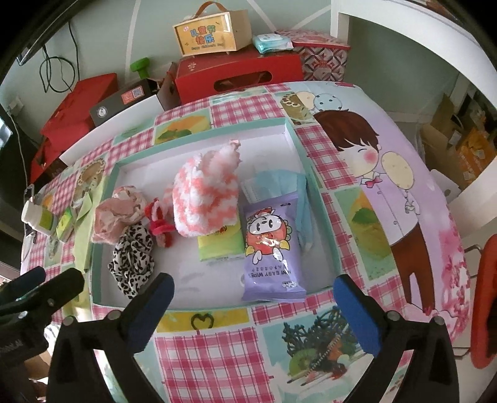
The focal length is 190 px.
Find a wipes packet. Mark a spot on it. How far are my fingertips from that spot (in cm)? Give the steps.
Where the fingertips would meet: pixel (253, 271), depth: about 12.9 cm
Wipes packet: pixel (271, 265), depth: about 16.1 cm
Ahead = object depth - fingertip depth = 16.1 - 12.9 = 3.2 cm
Right of the fingertips: about 1.6 cm
Down from the fingertips: about 0.4 cm
Total distance = sqrt(ahead^2 + right^2 + down^2) = sqrt(3.2^2 + 1.6^2 + 0.4^2) = 3.6 cm
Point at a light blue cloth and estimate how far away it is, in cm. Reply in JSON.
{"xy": [271, 183], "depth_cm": 20.5}
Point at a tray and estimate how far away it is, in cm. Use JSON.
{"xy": [270, 142], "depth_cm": 26.1}
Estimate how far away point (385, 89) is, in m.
0.666
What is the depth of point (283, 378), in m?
0.140
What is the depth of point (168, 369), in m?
0.152
